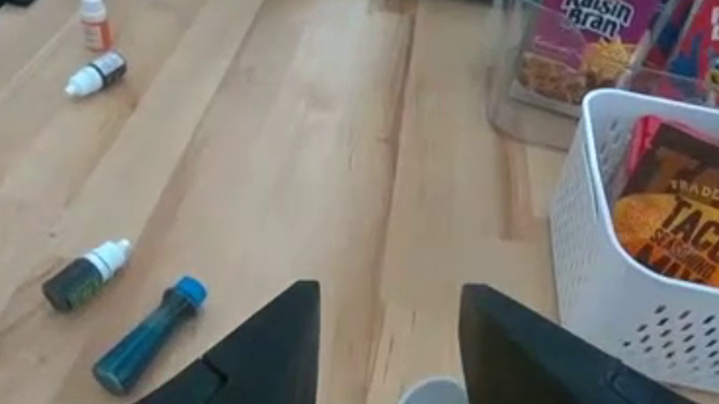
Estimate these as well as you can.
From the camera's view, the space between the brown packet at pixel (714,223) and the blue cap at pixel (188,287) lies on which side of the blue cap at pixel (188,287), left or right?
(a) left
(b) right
b
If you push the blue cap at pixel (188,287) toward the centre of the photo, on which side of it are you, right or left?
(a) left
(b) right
a
